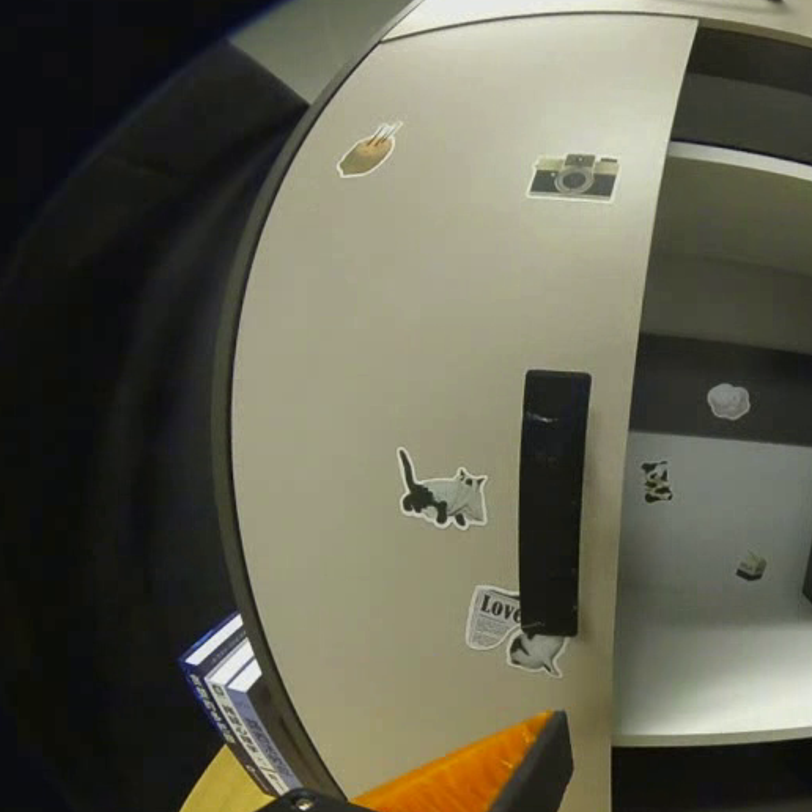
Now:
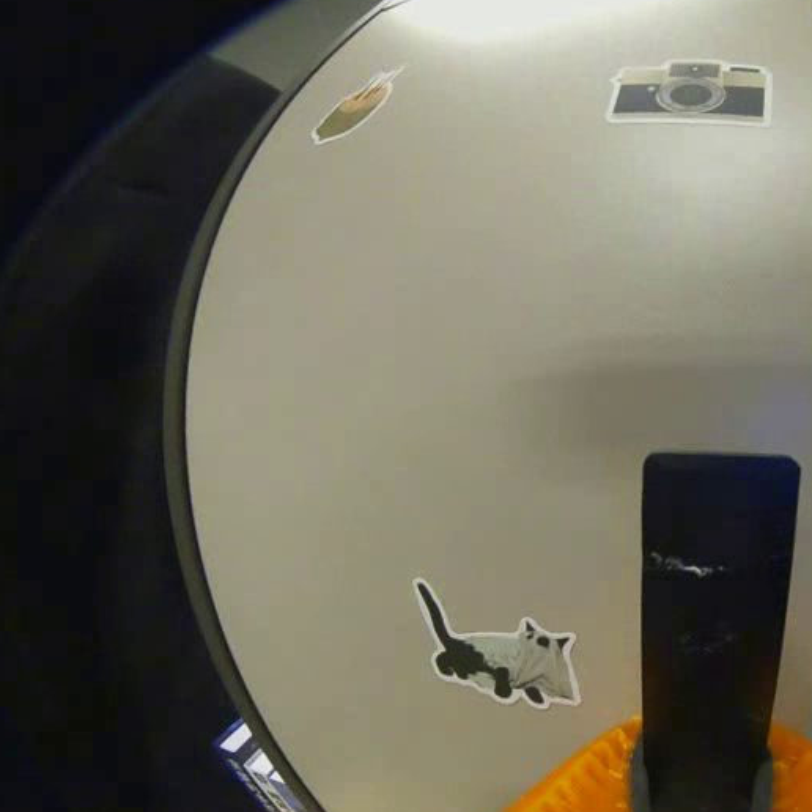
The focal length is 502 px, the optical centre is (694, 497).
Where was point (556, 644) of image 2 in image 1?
[471, 485]
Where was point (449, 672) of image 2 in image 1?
[406, 507]
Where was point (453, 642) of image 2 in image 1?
[412, 486]
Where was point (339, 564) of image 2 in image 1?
[348, 439]
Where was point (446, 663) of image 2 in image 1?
[405, 500]
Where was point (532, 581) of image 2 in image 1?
[462, 446]
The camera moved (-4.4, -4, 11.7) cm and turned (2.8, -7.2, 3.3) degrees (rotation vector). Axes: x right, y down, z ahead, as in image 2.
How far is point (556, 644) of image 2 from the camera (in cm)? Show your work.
Same point in image 1: (471, 485)
Lens distortion: too large to triangulate
Depth by eye ≈ 14.4 cm
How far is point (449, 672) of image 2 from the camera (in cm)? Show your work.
Same point in image 1: (406, 507)
Lens distortion: too large to triangulate
Depth by eye ≈ 14.5 cm
